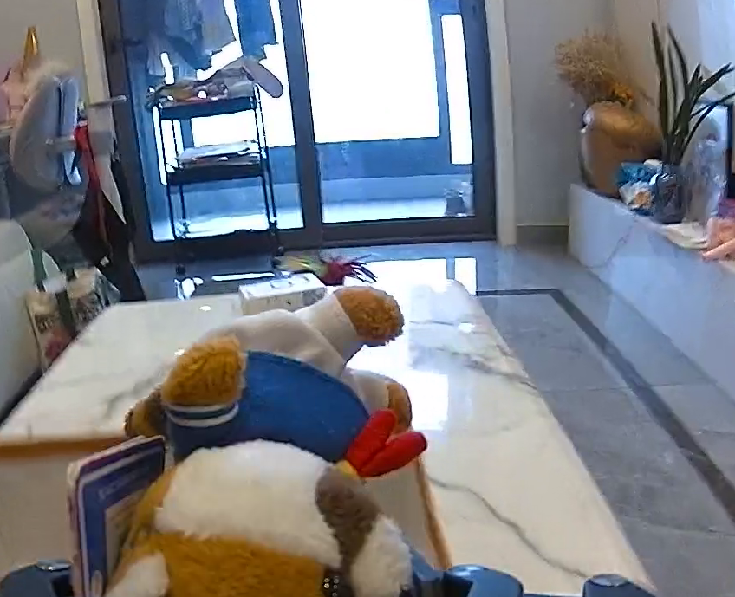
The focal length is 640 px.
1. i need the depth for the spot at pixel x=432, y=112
approximately 9.8 ft
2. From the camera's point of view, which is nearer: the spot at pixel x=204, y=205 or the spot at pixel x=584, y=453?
the spot at pixel x=584, y=453
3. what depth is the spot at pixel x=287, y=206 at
approximately 9.6 ft
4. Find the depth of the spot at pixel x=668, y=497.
approximately 3.6 ft
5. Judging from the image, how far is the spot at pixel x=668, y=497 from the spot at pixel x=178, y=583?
approximately 4.1 ft
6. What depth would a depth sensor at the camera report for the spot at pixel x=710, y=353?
approximately 5.1 ft
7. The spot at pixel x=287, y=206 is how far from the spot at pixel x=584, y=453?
approximately 6.5 ft
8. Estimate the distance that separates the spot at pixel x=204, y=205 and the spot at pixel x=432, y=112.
approximately 3.8 ft
